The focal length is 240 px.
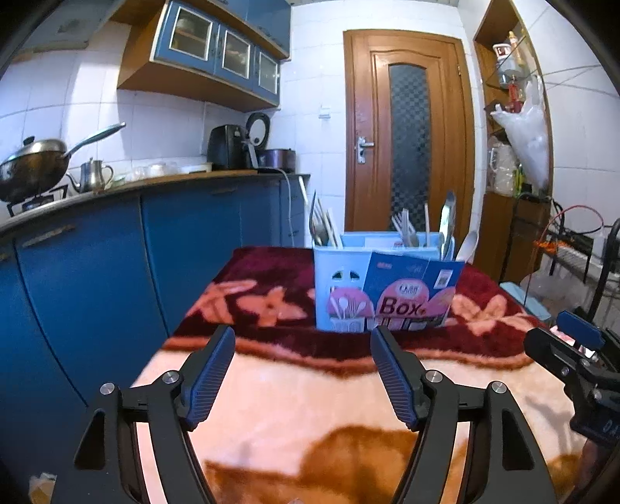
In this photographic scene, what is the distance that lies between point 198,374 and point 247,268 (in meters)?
0.40

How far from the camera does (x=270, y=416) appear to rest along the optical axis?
0.17m

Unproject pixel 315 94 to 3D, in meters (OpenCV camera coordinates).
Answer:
(0.072, -1.189, 1.355)

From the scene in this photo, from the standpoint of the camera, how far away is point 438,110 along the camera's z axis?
43.75 inches

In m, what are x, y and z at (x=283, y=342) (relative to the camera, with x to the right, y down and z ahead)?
(-0.025, 0.089, 0.267)

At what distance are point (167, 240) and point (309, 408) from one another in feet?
2.13

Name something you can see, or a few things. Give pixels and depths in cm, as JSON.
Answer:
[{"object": "utensil box", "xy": [384, 287], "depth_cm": 24.9}, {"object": "blanket", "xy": [310, 407], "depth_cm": 18.2}]

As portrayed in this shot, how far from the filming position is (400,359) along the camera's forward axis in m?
0.09

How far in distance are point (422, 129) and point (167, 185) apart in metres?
1.44

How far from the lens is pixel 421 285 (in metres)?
0.24

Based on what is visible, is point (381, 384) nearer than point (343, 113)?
Yes

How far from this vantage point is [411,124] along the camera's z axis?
1216mm

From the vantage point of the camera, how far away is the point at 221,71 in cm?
85.5

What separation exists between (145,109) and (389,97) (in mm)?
1426

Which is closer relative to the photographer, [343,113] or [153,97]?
[153,97]

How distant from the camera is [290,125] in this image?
149.8 cm

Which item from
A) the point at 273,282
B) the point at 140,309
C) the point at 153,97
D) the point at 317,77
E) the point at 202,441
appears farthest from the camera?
the point at 317,77

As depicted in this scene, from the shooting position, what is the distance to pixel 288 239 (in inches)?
58.55
